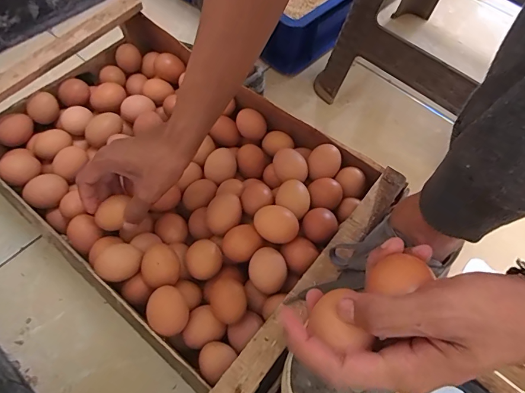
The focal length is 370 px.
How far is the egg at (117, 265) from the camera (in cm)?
41.9
